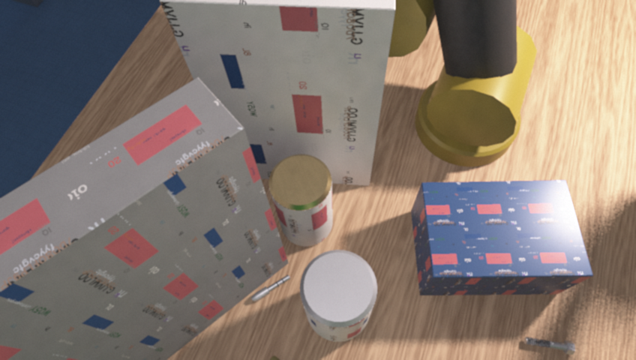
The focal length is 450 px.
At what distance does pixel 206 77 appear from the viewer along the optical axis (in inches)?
16.54

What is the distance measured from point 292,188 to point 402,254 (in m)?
0.178

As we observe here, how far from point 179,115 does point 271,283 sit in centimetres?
30.1

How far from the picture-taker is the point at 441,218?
1.570ft

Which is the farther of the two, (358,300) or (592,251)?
(592,251)

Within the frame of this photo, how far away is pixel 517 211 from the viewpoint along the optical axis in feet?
1.572

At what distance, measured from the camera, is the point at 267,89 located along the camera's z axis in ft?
1.404

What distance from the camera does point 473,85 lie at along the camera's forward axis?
485mm

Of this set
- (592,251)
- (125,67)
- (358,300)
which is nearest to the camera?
(358,300)

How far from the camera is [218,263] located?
0.407 meters

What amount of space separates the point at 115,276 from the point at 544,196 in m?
0.429

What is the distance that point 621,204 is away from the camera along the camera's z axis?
0.566 meters

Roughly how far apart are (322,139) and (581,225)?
0.344m

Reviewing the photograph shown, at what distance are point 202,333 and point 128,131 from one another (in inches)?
12.20

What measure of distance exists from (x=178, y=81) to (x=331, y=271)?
1.371 feet

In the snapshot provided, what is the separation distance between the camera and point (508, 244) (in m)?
0.463

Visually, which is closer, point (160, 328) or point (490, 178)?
point (160, 328)

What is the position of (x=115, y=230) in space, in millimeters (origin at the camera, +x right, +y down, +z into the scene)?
(-122, 31, 270)

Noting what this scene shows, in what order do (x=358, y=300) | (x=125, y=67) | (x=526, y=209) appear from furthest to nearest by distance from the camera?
1. (x=125, y=67)
2. (x=526, y=209)
3. (x=358, y=300)

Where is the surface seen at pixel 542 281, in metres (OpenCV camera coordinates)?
(0.235, 0.106, 0.465)

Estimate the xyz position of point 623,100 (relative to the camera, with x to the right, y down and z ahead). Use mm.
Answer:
(438, -113, 638)

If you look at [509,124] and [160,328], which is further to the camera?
[509,124]

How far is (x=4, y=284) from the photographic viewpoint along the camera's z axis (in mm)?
241
